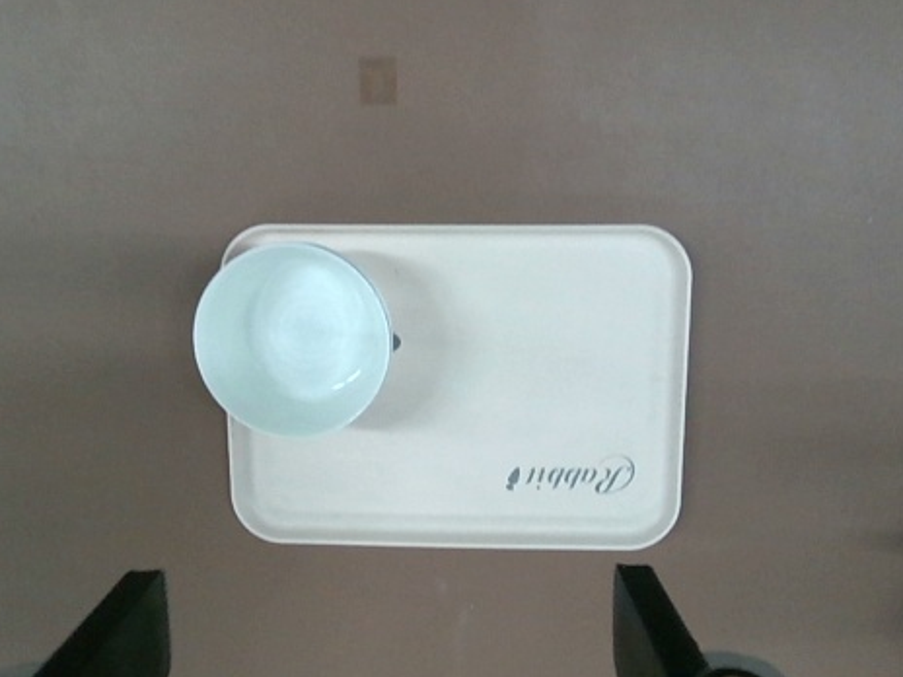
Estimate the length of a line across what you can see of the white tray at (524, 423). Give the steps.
Real size ≈ 22.0 cm
Opposite edges: (458, 226), (458, 545)
Size in the image = 545 - 226 = 319 px
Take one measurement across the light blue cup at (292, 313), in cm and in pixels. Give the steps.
Real size ≈ 11.7 cm
Opposite edges: (292, 244), (292, 434)
Size in the image = 434 - 244 = 190 px
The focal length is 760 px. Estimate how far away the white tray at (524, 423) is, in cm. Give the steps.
Distance from the camera = focal length · real size / size in the image = 760 · 22.0 / 319 = 52.4 cm
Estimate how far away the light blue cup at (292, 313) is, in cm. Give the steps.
Distance from the camera = focal length · real size / size in the image = 760 · 11.7 / 190 = 46.8 cm
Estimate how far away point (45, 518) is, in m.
0.537
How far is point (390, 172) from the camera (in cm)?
48.7
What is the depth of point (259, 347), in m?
0.491
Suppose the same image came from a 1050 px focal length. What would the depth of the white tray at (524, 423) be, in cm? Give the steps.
Distance from the camera = focal length · real size / size in the image = 1050 · 22.0 / 319 = 72.4 cm
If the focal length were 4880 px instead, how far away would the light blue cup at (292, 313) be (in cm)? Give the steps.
Distance from the camera = focal length · real size / size in the image = 4880 · 11.7 / 190 = 300.5 cm
